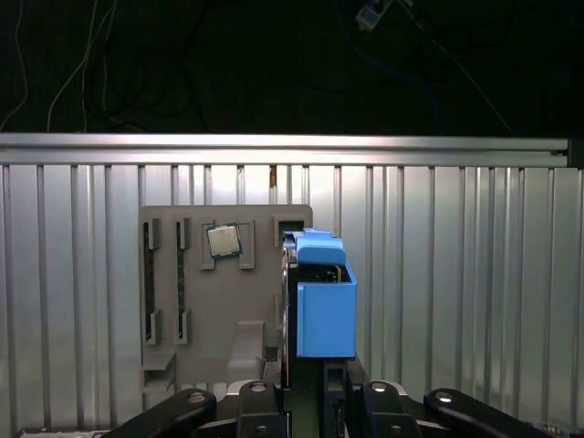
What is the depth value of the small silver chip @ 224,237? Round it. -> 17 in
